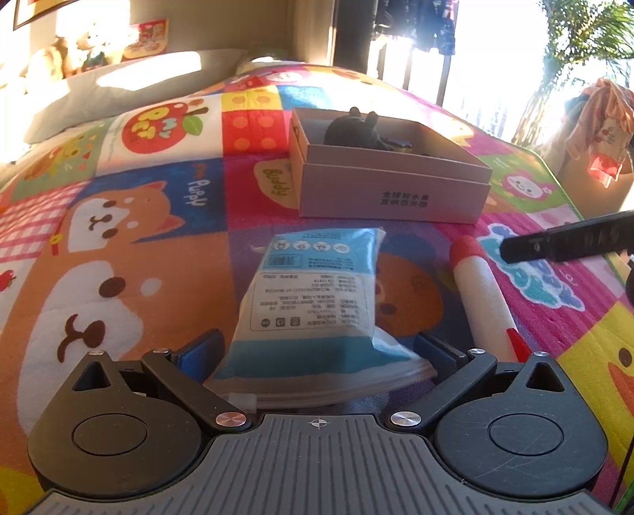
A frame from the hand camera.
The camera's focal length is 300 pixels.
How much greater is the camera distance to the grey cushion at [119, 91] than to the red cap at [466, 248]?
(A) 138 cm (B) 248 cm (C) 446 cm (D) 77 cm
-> D
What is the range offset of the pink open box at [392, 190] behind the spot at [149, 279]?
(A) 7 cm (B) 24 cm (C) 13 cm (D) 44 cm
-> A
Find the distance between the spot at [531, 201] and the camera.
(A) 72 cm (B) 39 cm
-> B
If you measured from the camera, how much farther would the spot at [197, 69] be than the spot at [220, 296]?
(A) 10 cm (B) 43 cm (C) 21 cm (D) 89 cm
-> D
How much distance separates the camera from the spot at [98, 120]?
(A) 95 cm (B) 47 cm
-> A
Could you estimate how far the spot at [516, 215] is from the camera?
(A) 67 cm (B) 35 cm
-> B
